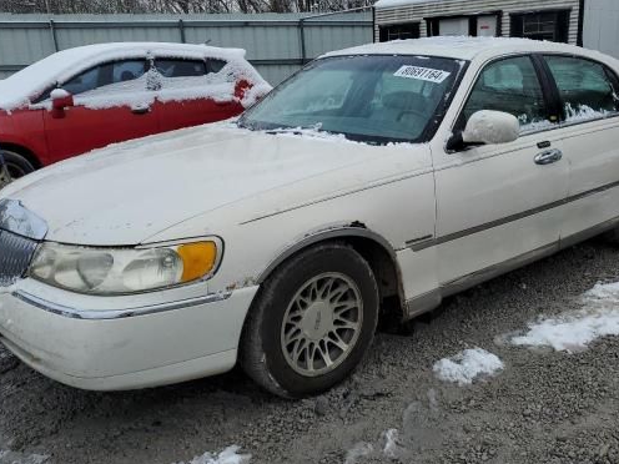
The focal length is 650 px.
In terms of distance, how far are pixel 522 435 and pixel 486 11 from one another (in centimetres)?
1362

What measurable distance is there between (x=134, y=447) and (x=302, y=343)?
81 centimetres

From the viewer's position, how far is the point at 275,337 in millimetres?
2720

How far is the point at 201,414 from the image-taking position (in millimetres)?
2914

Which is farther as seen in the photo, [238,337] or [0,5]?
[0,5]

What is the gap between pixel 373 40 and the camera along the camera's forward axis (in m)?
17.8

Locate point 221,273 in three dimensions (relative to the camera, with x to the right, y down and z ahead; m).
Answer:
(-0.34, 0.16, 2.52)

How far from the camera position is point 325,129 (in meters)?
3.53

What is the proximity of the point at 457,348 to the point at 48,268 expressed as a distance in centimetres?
205

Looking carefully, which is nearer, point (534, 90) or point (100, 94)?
point (534, 90)

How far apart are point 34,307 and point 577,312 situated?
294 centimetres

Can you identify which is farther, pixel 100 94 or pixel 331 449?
pixel 100 94

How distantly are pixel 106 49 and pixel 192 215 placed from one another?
5119 mm

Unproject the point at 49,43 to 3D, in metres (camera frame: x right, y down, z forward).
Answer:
(-5.61, -4.08, 14.22)

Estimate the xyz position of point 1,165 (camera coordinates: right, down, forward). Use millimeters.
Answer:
(-2924, -635, 6284)

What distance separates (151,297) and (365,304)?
3.41ft

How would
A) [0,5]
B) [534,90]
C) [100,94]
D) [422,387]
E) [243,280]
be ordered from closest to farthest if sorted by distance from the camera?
[243,280] < [422,387] < [534,90] < [100,94] < [0,5]

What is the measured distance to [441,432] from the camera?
8.95 feet

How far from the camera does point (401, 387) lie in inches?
121

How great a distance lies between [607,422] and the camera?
2756 millimetres

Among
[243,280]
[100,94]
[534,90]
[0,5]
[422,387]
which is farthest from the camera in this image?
[0,5]

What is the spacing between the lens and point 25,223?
278 centimetres

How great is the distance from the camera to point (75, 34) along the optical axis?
47.2 feet
